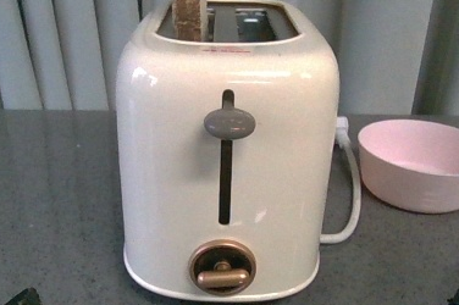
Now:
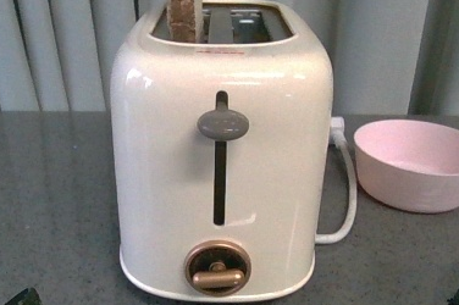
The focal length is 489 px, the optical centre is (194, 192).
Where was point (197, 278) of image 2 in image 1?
[201, 278]
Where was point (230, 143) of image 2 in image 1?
[236, 142]
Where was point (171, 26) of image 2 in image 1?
[176, 24]
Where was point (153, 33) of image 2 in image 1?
[158, 31]
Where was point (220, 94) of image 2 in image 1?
[226, 93]
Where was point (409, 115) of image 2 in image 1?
[413, 115]
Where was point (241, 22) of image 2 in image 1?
[245, 21]
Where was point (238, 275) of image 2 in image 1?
[243, 274]
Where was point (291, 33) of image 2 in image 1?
[296, 32]
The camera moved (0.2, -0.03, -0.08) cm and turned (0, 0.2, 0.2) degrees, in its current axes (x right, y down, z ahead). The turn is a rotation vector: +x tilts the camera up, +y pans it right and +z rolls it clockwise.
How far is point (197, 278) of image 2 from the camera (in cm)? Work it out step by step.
Same point in image 1: (201, 278)
Lens distortion: small
With the camera's turn undone = (201, 278) rotated by (0, -0.2, -0.2) degrees = (200, 278)
Disparity in x = 200 - 197 = 3 px, too small to triangulate
Depth by eye ≈ 27.6 cm
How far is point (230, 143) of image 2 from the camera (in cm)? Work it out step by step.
Same point in image 1: (236, 142)
Lens distortion: small
With the camera's turn undone = (236, 142) rotated by (0, -0.2, -0.2) degrees = (234, 142)
Disparity in x = 234 - 230 = 4 px, too small to triangulate
Depth by eye ≈ 24.5 cm
